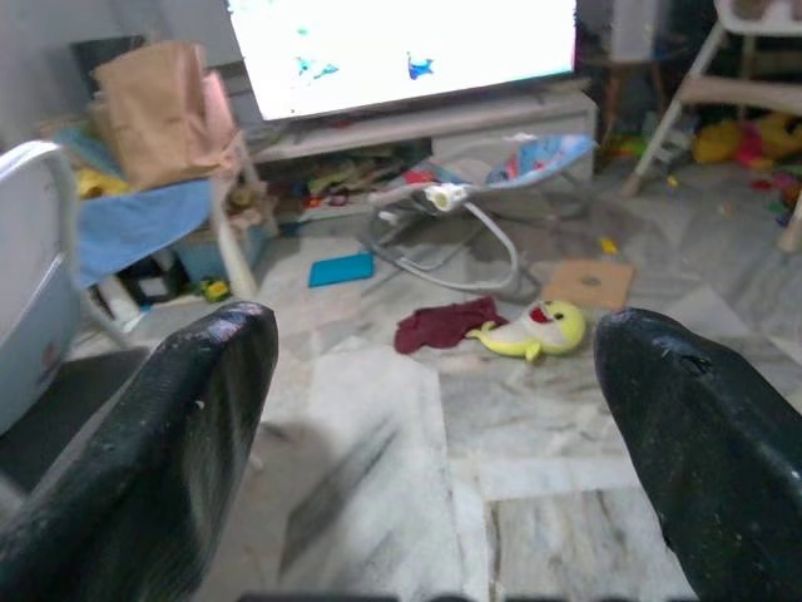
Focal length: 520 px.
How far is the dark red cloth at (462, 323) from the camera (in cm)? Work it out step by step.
Actual span: about 26.9 cm
Edge pixels: (395, 336), (499, 316)
Span in pixels = sqrt((499 - 395)^2 + (336 - 316)^2) = 106 px
Depth = focal length * actual span / span in pixels = 520 * 26.9 / 106 = 132.0 cm
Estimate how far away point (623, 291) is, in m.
1.278
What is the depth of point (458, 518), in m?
0.909
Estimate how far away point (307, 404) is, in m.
1.197
